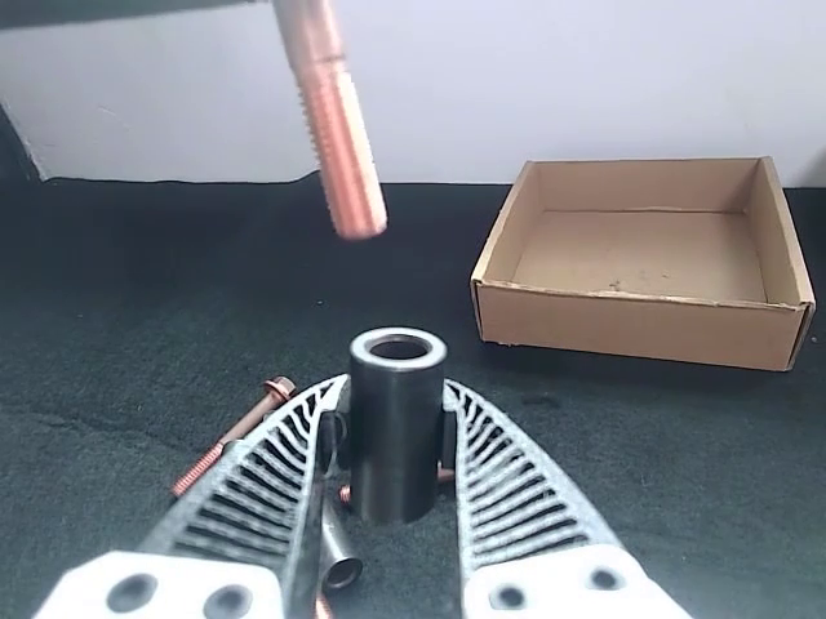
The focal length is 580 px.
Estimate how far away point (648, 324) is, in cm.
27.7
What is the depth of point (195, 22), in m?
0.472
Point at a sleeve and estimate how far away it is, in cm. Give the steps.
Position in the image: (396, 427)
Edge pixels: (393, 523), (399, 328)
Size in pixels = √((399 − 393)² + (523 − 328)²) = 195 px
Actual size ≈ 4.1 cm
Distance = focal length × actual size ÷ size in pixels = 580 × 4.1 ÷ 195 = 12.2 cm
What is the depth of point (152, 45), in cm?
49.6
